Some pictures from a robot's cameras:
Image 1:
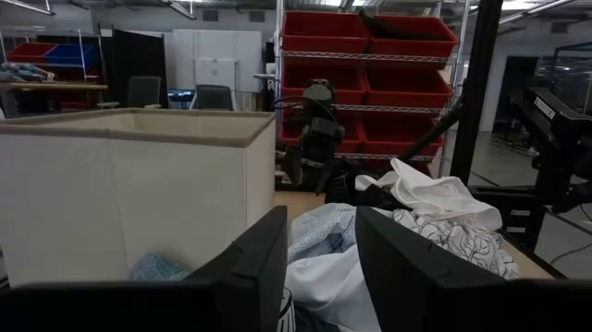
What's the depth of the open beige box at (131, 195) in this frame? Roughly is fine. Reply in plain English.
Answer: 0.30 meters or so.
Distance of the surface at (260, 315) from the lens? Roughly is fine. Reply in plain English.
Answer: Roughly 0.06 meters from the viewpoint.
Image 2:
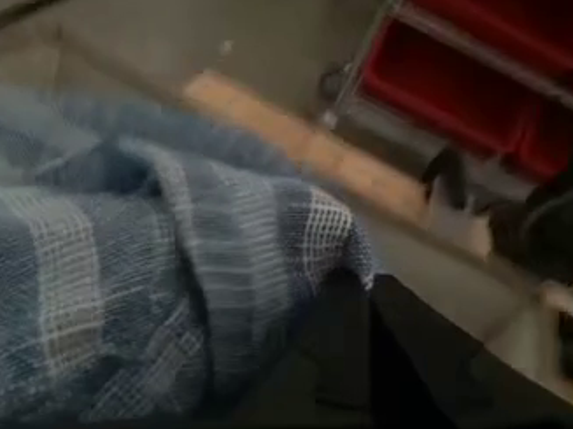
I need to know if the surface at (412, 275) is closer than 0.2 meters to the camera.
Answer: No.
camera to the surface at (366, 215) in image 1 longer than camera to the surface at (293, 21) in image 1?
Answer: No.
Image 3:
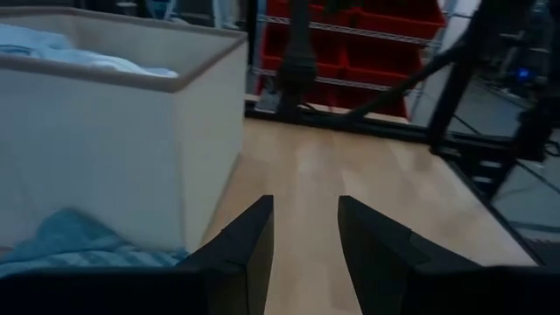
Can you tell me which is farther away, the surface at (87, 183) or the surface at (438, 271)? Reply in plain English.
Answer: Probably the surface at (87, 183).
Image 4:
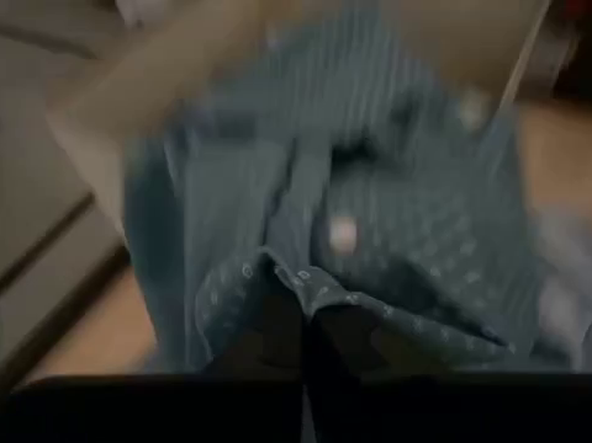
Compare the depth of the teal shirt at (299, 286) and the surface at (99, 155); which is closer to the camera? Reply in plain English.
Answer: It looks like the teal shirt at (299, 286) is nearer.
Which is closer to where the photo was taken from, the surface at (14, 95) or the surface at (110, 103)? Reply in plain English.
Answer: That's the surface at (110, 103).
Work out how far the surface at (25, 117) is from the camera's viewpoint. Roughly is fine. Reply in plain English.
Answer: Roughly 2.00 meters.
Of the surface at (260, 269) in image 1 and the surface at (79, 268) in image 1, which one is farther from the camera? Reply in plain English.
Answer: The surface at (79, 268) in image 1 is farther.
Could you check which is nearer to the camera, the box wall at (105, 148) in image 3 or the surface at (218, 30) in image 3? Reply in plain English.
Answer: Closer: the box wall at (105, 148) in image 3
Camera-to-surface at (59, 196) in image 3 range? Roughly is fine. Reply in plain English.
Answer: Roughly 0.26 meters.
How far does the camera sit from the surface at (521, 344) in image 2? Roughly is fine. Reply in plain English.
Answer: It's about 0.27 meters away.
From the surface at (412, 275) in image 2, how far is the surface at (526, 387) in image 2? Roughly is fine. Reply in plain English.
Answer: Looks like 0.23 meters.
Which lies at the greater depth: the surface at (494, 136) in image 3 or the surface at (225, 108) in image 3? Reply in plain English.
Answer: The more distant is the surface at (494, 136) in image 3.
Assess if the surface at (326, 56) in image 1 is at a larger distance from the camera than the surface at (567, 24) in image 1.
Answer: No.
